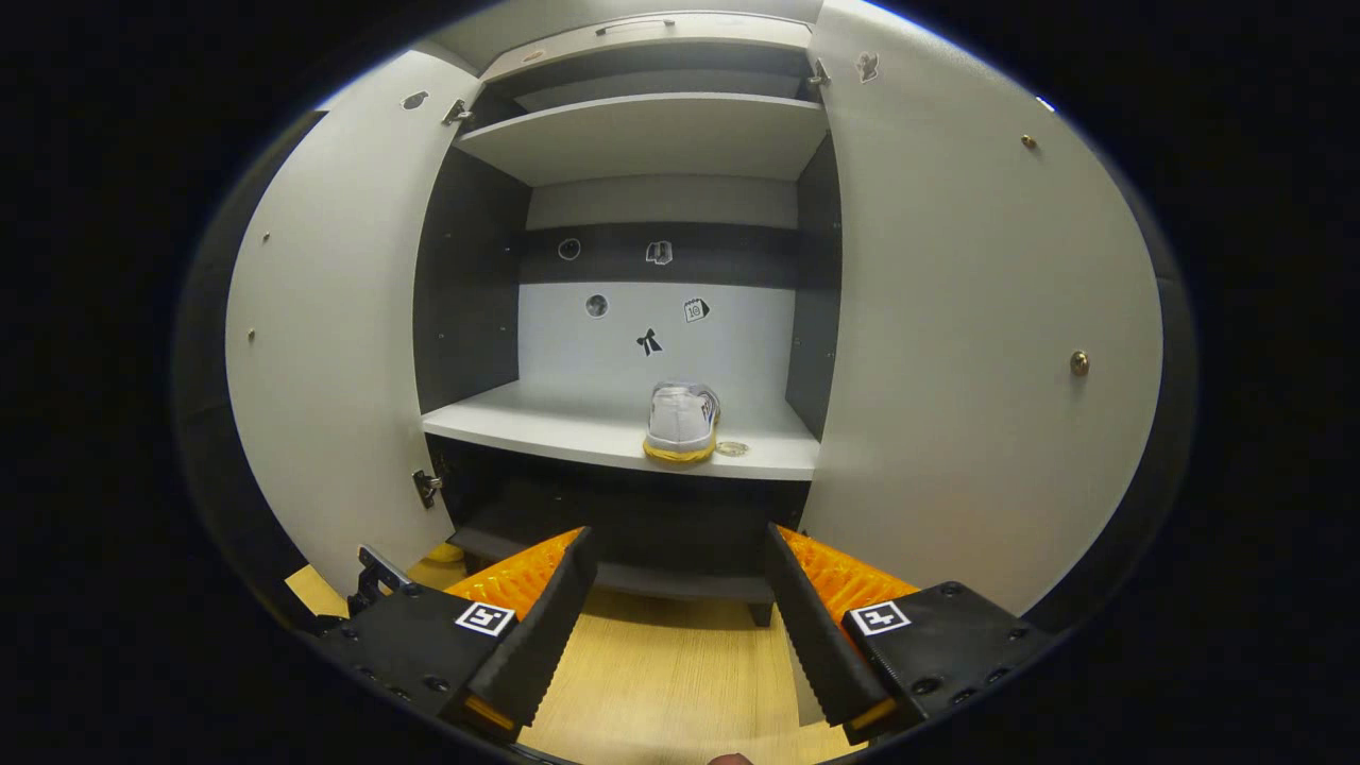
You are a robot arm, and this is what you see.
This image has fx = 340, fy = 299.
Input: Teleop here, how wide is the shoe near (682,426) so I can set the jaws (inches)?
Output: 2.4 inches
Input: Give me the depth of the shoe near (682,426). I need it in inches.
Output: 11.9 inches
